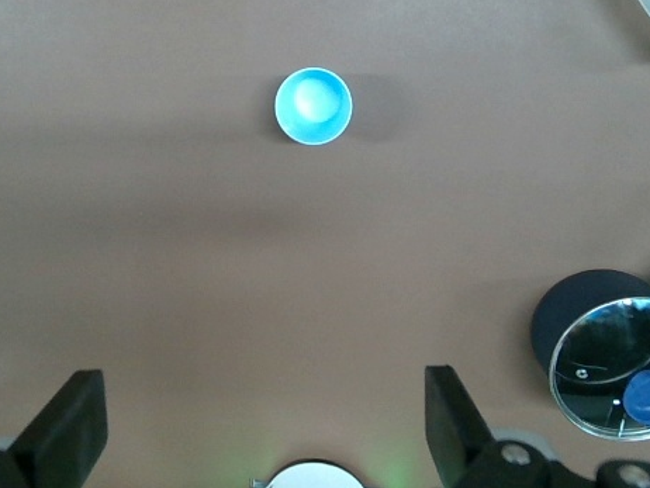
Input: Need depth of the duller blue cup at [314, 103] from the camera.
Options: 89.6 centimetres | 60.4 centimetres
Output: 60.4 centimetres
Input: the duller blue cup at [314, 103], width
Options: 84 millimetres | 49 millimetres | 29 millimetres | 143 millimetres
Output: 84 millimetres
